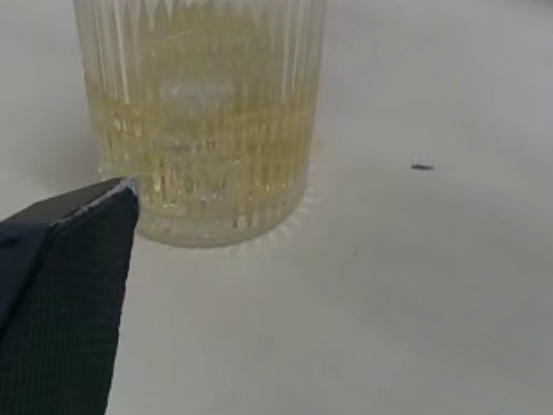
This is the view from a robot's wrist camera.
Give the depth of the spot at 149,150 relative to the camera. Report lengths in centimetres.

Roughly 18.8 cm

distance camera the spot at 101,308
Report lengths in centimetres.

Roughly 8.8 cm

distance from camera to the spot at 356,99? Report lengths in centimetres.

Roughly 27.3 cm

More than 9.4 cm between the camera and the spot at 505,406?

Yes

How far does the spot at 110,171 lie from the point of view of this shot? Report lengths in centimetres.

Roughly 20.4 cm

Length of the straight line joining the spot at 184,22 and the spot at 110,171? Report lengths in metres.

Roughly 0.058 m

